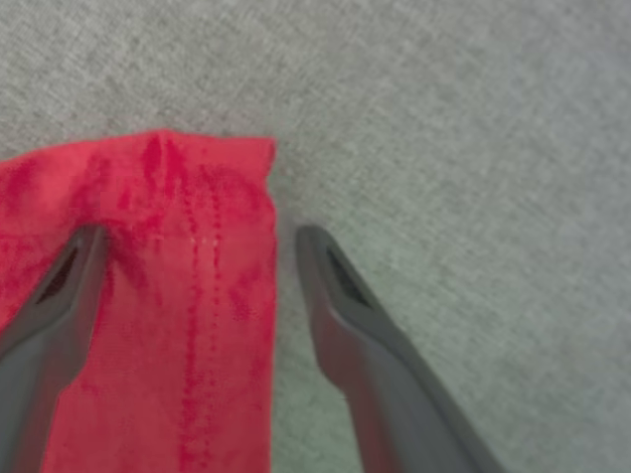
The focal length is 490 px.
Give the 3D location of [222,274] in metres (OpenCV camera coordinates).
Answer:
(-0.020, 0.009, 0.106)

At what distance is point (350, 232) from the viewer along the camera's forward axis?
11.0 centimetres

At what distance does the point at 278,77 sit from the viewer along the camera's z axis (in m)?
0.101

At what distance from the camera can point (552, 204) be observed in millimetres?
123

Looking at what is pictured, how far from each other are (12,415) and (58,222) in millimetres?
46

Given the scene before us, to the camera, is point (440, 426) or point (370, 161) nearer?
point (440, 426)

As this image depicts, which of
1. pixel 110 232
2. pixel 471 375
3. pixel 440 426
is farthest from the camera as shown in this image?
pixel 471 375

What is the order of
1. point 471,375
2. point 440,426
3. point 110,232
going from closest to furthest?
point 440,426, point 110,232, point 471,375

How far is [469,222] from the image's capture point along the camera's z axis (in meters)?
0.117

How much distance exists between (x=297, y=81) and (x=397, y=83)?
0.022m

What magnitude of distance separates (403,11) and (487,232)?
51 mm

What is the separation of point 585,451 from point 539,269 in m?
0.046

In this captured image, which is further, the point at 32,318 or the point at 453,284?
the point at 453,284

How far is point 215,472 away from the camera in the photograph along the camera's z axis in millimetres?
113

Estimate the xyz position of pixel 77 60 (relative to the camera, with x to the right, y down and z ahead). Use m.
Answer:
(-0.047, -0.036, 0.089)

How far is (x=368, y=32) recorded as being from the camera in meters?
0.106

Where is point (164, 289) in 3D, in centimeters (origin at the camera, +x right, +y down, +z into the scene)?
(-3.3, 1.2, 10.5)

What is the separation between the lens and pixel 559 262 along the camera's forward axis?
12.5 cm

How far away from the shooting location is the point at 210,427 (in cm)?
11.2

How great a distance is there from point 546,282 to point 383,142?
5.0 centimetres

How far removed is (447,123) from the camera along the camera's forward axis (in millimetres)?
113

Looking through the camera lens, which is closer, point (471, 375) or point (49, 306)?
point (49, 306)

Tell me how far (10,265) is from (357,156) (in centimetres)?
8.0
